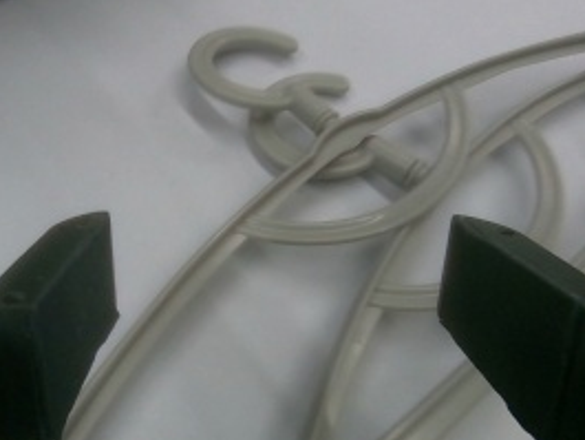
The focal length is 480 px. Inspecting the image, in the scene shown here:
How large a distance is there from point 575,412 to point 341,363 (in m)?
0.11

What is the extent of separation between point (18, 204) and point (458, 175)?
182 millimetres

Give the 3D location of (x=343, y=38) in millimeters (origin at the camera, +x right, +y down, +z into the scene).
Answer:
(27, -98, 262)

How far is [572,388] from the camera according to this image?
2.82 inches

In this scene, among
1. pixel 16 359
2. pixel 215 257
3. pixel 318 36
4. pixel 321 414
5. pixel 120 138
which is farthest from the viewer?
pixel 318 36

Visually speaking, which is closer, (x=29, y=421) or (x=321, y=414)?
(x=29, y=421)

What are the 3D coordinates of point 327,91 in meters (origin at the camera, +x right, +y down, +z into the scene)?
(0.017, -0.064, 0.240)

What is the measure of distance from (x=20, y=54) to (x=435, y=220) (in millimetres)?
214

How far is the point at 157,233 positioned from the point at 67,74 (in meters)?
0.10

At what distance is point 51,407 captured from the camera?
0.221ft

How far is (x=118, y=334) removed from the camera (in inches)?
6.64

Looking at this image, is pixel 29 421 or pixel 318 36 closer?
pixel 29 421

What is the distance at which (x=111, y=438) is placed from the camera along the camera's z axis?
0.15 metres

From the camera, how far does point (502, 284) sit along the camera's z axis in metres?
0.08

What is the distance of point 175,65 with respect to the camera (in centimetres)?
23.6

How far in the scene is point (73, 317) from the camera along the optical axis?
75 millimetres

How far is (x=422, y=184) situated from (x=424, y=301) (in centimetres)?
4.9

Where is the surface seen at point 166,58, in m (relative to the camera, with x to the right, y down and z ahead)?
(-0.064, -0.082, 0.237)

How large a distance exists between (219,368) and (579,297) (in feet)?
0.41

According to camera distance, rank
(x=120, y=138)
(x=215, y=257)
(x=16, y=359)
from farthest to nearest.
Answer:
(x=120, y=138) → (x=215, y=257) → (x=16, y=359)

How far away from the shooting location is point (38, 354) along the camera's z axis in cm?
6.4

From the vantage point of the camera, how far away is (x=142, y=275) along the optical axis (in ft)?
0.59

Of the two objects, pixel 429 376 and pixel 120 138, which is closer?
pixel 429 376
